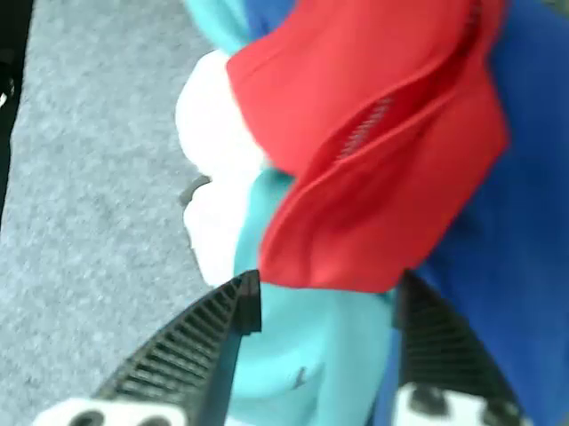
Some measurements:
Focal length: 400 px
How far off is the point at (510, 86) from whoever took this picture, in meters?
0.165
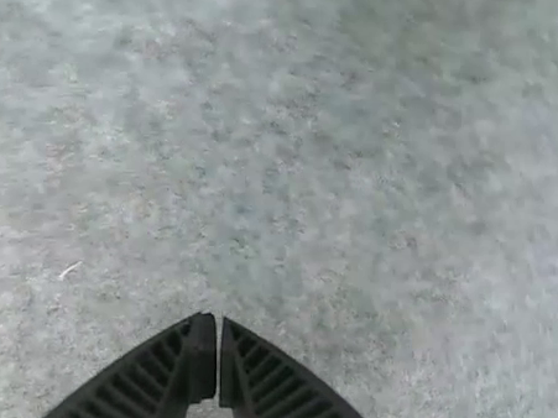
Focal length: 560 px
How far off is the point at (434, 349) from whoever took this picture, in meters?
0.254
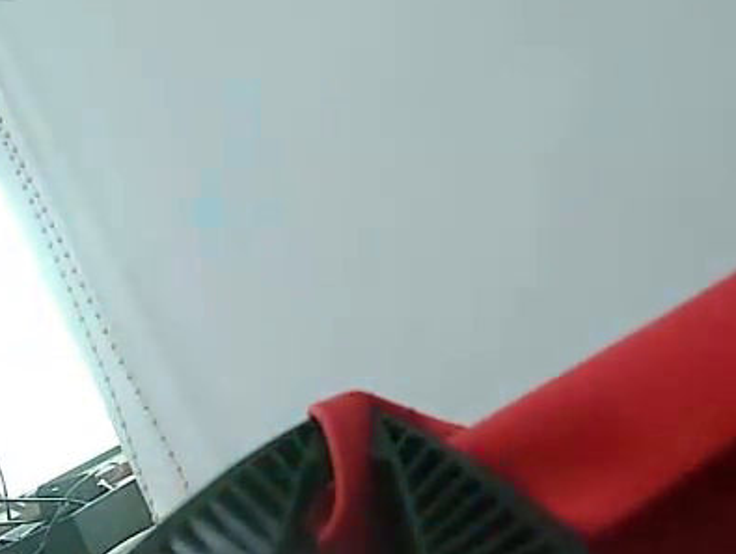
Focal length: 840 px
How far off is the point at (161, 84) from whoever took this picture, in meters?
0.673
